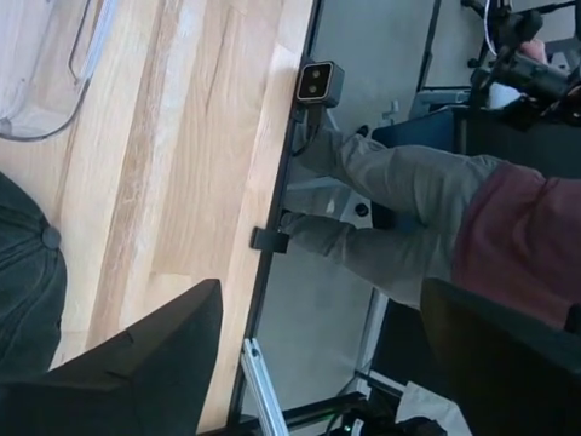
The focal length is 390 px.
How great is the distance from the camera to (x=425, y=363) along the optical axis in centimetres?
211.5

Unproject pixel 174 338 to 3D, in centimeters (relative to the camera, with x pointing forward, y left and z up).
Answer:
(7.2, 2.2, -2.2)

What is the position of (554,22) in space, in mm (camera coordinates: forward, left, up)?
(2530, -1685, 1246)

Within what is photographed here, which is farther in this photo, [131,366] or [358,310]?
[358,310]

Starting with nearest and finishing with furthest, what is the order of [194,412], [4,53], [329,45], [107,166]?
[194,412], [4,53], [107,166], [329,45]

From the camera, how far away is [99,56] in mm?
324

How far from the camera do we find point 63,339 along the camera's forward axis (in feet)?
1.09

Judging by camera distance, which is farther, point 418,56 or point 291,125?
point 418,56

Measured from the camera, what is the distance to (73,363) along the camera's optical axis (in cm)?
6.2

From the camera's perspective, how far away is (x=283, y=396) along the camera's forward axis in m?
1.91

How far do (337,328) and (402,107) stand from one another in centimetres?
127.1

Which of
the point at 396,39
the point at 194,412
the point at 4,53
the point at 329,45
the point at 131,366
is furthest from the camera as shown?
the point at 396,39

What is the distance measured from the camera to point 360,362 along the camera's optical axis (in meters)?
2.35

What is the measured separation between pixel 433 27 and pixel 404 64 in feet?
1.16

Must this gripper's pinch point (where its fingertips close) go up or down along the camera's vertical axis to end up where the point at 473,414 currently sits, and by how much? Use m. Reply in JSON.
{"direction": "down", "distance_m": 0.022}

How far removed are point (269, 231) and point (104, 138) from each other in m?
0.22

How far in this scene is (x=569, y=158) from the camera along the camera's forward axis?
115.9cm

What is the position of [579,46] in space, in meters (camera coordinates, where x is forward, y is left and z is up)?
(2.399, -1.742, 1.034)

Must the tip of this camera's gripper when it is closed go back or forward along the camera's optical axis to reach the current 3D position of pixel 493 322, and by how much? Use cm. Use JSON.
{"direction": "back", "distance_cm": 3.4}

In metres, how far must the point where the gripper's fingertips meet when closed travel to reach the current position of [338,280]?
2.03

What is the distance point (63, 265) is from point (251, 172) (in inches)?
8.70

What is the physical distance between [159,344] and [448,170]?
2.740 ft

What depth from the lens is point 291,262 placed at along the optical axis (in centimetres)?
181.3

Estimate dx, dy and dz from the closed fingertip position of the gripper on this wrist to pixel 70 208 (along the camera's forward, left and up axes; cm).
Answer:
(21.4, 19.2, 2.8)

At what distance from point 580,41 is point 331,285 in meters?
2.08

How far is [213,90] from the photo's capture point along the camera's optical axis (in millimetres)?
407
